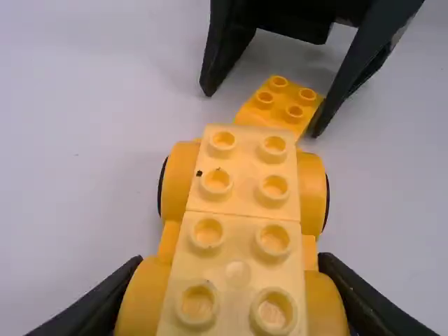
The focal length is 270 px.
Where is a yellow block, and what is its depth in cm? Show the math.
Location: (282, 104)
Endpoints: (251, 97), (309, 121)
Span in pixels = √((309 - 251)² + (121 - 97)²) = 63 px
Actual span ≈ 3.1 cm
Distance from the camera = focal length · actual span / span in pixels = 270 · 3.1 / 63 = 13.3 cm
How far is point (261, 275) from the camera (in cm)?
6.3
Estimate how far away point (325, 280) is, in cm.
7.1
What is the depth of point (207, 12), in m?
0.226
